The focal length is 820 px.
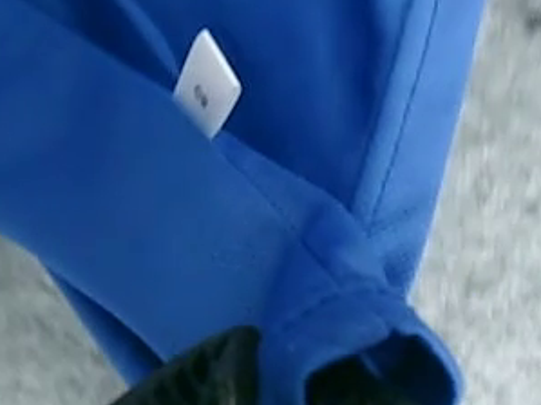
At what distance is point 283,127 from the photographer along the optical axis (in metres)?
0.197

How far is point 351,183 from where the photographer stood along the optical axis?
19.1 cm

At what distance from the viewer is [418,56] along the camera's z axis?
0.187m

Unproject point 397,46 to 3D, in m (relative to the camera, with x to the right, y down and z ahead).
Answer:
(0.029, -0.036, 0.186)

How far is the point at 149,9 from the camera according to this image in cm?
19.9

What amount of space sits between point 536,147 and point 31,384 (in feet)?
0.565

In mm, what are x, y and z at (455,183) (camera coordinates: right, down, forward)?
(53, -5, 230)

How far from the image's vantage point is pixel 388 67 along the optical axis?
187 mm

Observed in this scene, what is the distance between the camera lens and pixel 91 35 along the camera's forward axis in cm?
20.1

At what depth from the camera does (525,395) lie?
245 mm

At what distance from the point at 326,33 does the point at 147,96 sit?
0.044 metres

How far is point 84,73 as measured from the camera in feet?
0.612

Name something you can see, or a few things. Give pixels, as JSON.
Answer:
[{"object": "small white label", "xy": [207, 80]}]

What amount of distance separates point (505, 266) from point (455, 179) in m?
0.031

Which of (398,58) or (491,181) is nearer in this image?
(398,58)
